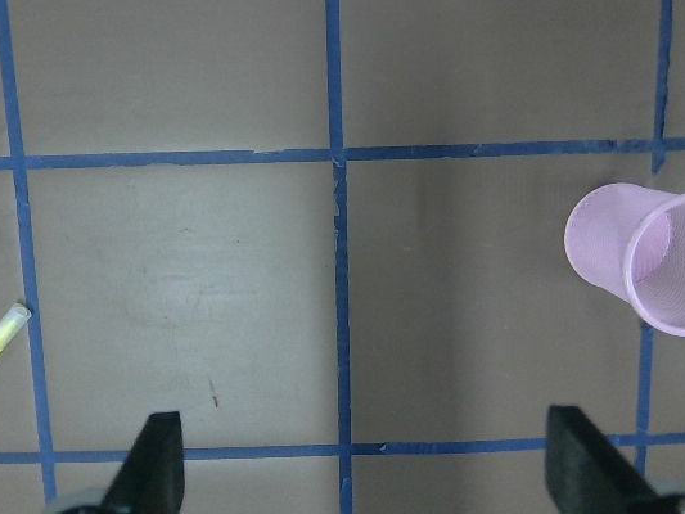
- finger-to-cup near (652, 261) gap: 38.3 cm
